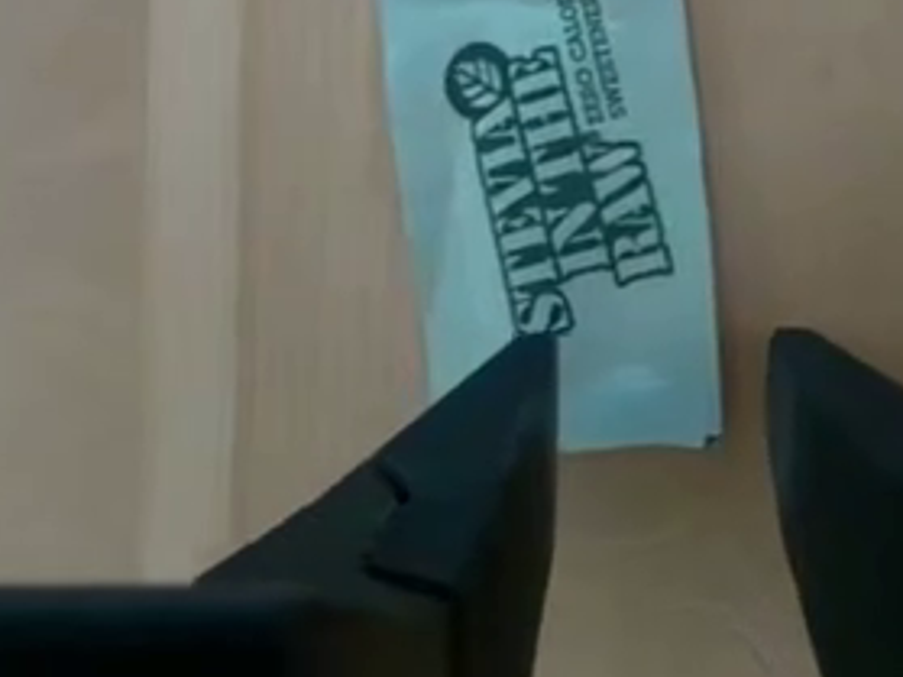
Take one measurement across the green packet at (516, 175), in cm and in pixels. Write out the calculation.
True size ≈ 3.4 cm
Edges: (403, 189), (699, 154)
Apparent size = √((699 − 403)² + (189 − 154)²) = 298 px
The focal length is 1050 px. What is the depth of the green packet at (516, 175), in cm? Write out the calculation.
Depth = focal length × true size ÷ apparent size = 1050 × 3.4 ÷ 298 = 12.0 cm
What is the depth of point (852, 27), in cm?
10.9
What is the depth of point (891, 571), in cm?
7.9
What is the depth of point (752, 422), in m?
0.109
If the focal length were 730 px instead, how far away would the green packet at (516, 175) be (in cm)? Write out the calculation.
Depth = focal length × true size ÷ apparent size = 730 × 3.4 ÷ 298 = 8.3 cm
